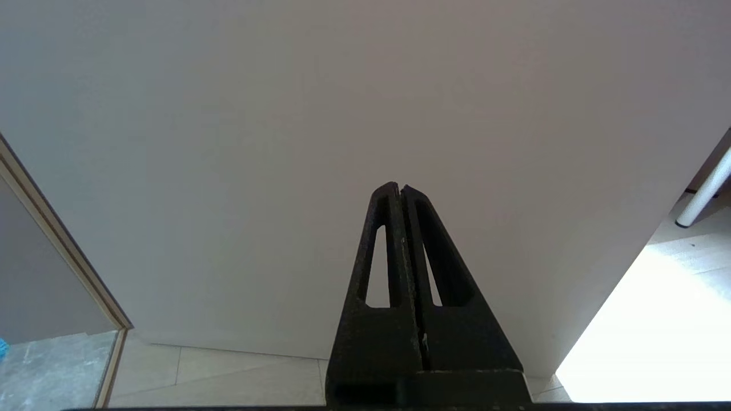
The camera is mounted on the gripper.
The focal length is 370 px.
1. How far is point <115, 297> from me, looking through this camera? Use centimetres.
roughly 75.6 centimeters
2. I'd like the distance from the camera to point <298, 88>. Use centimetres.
roughly 44.3 centimeters
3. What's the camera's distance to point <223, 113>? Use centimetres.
roughly 47.2 centimeters
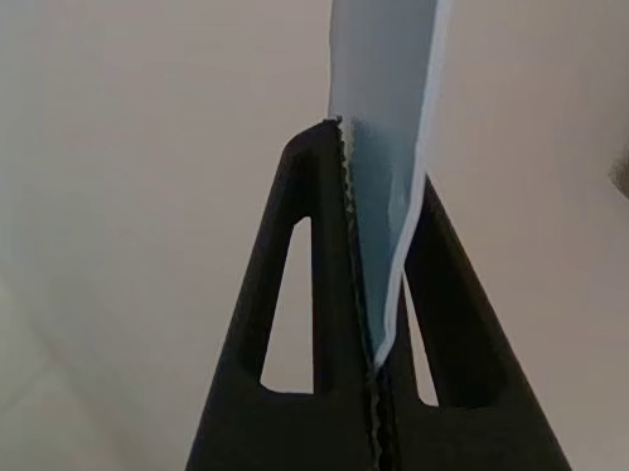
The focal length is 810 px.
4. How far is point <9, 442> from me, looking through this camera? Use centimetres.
roughly 100.9 centimeters
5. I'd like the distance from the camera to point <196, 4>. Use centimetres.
roughly 41.7 centimeters
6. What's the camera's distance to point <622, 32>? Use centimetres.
roughly 23.4 centimeters
